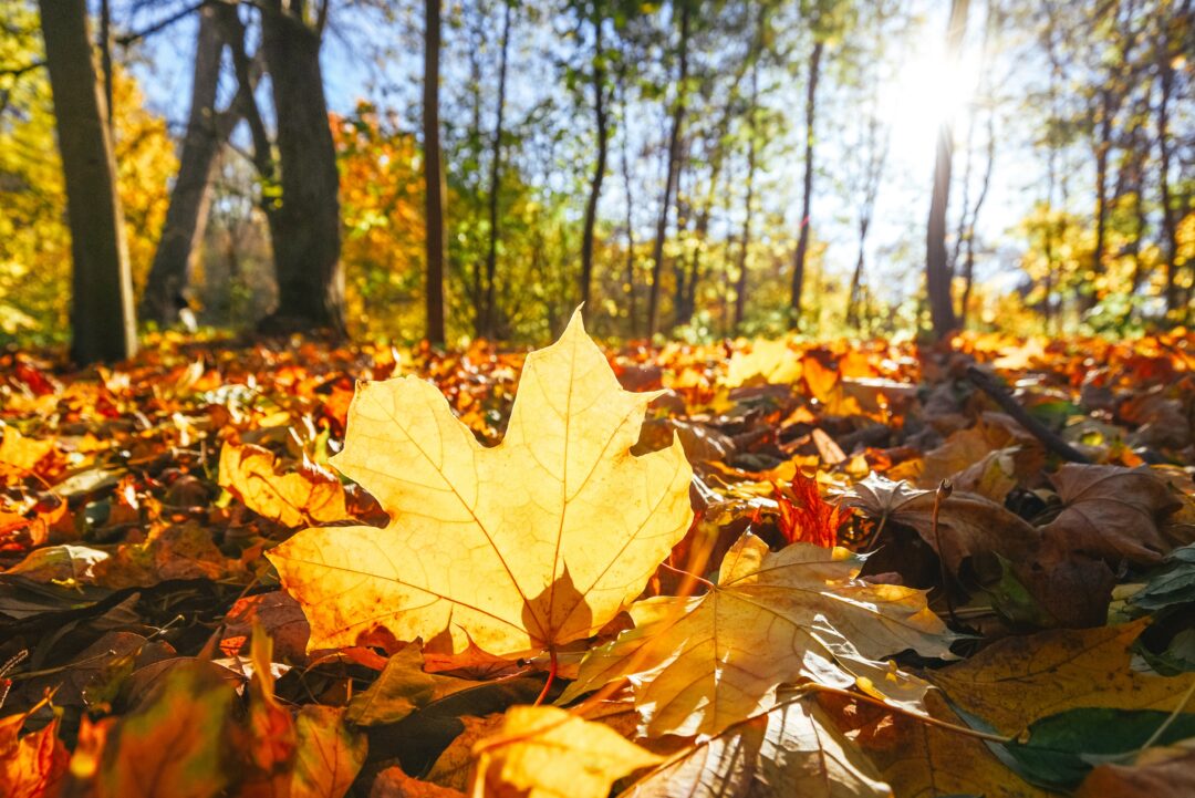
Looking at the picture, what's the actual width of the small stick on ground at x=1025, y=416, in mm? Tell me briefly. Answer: The small stick on ground at x=1025, y=416: about 15 mm.
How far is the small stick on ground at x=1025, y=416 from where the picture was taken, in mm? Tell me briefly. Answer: Maybe 729 mm.
